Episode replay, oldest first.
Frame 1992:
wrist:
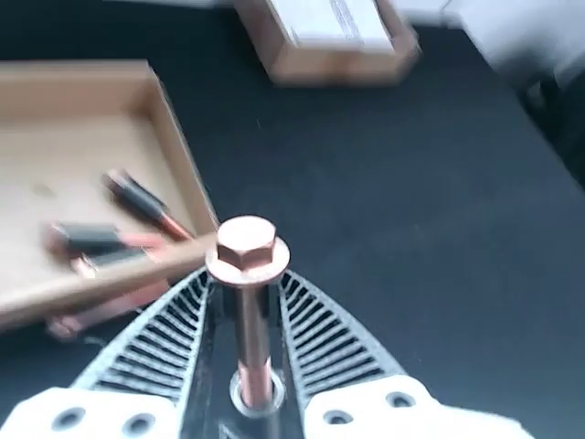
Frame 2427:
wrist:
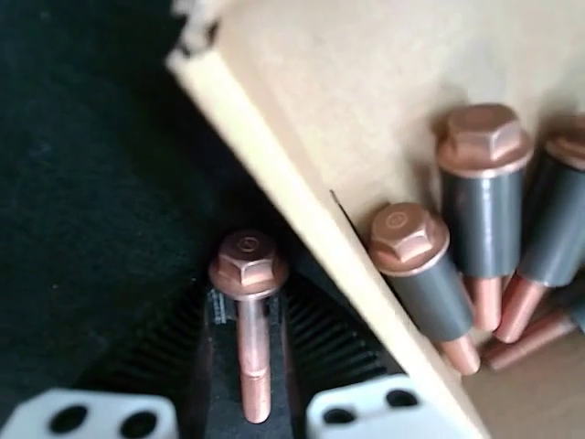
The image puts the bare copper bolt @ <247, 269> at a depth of 0.102 metres.
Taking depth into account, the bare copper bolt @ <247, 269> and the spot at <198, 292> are 0.014 metres apart.
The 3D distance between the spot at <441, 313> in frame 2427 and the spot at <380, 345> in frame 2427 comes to 0.027 metres.
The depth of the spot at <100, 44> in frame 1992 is 0.364 metres.
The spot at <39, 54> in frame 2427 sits 0.082 metres from the camera.
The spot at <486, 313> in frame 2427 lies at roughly 0.117 metres from the camera.
